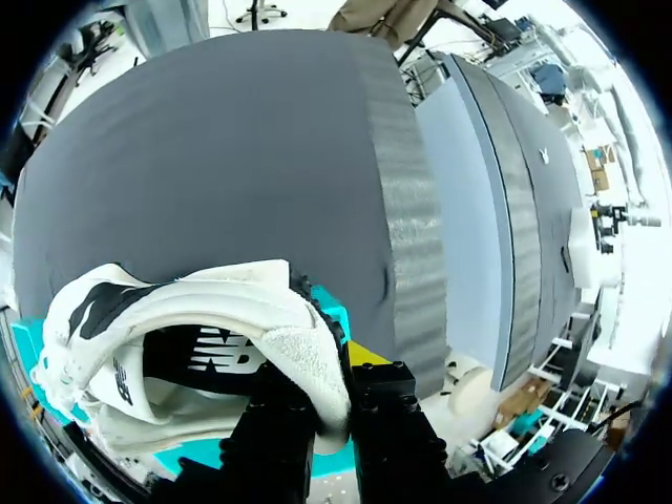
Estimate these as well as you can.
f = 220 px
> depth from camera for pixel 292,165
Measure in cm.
34.7 cm
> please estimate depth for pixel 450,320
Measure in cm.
81.4 cm
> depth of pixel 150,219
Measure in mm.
289 mm
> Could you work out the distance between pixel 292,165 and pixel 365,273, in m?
0.224 m
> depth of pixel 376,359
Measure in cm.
9.8 cm
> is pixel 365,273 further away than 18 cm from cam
yep
